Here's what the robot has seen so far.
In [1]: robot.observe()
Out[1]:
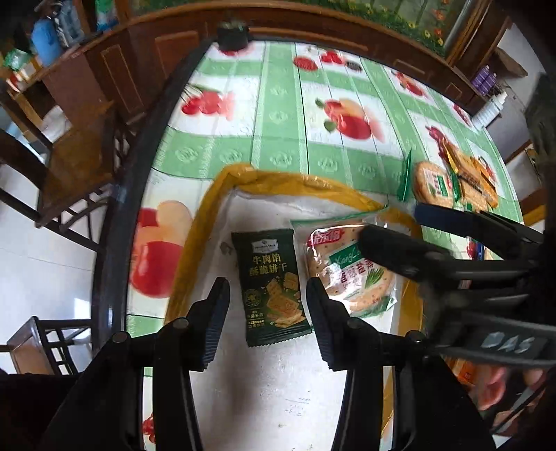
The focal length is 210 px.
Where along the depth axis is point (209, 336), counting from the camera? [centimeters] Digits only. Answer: 7.5
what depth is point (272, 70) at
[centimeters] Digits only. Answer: 26.4
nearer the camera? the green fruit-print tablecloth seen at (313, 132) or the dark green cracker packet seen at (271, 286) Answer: dark green cracker packet
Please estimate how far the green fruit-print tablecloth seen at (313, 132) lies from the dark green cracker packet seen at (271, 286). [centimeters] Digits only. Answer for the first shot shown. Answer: 17.5
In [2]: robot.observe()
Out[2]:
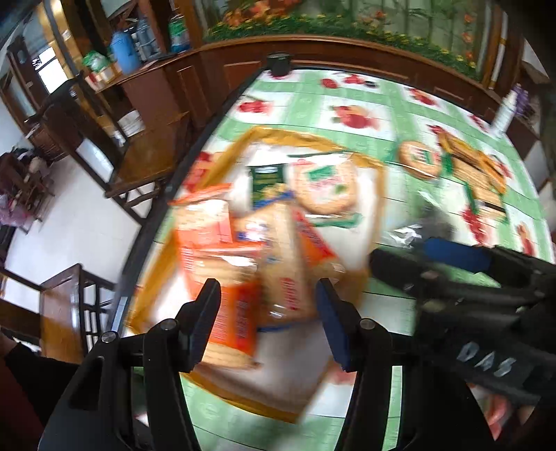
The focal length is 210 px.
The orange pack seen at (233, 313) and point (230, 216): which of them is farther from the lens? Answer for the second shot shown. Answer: point (230, 216)
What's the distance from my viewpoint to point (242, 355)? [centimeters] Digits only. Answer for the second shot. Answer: 15.3
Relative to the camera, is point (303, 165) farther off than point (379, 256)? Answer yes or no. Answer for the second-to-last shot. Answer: Yes.
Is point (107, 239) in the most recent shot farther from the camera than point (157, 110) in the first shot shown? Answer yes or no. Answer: Yes.
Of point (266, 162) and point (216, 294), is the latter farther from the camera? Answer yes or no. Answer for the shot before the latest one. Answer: No.
